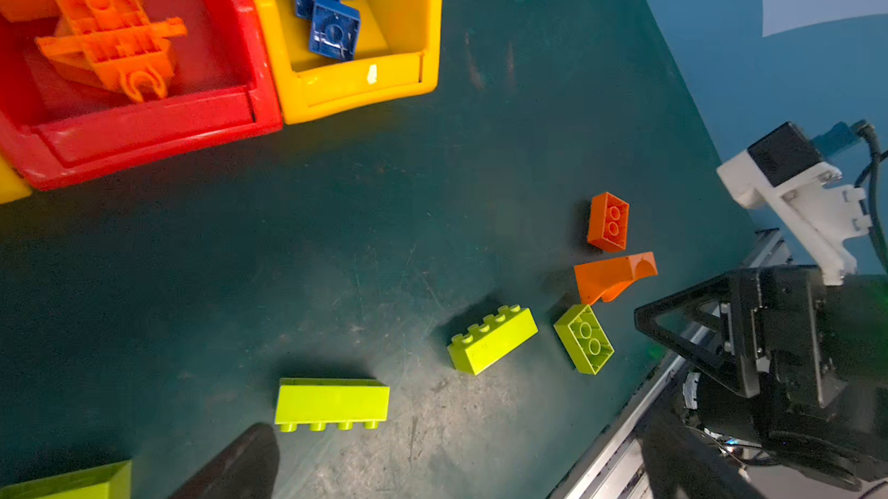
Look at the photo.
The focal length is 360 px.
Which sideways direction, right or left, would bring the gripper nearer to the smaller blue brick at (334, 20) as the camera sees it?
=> Left
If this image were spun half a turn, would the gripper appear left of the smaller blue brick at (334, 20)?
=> Yes
